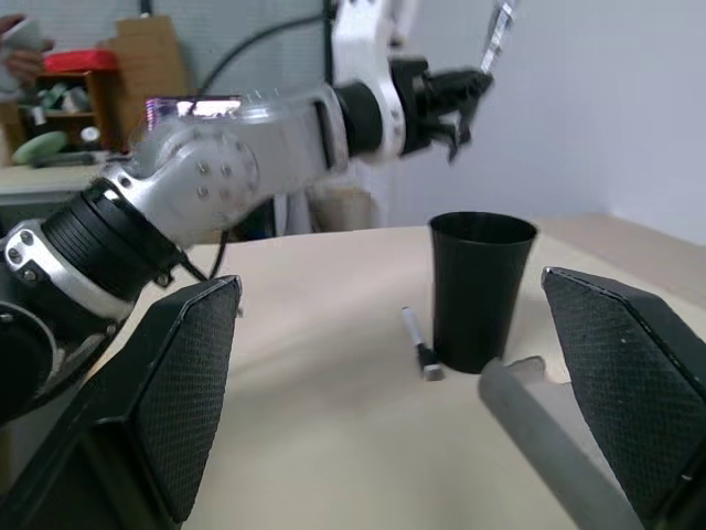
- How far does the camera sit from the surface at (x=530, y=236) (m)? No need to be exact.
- 0.35 m
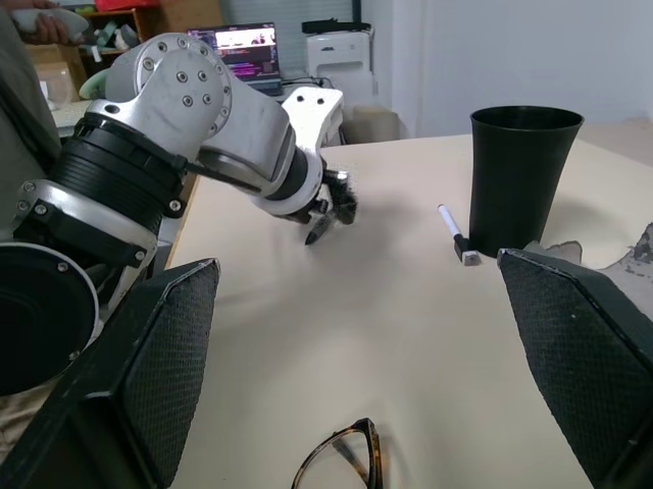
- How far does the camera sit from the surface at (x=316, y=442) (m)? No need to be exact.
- 0.22 m
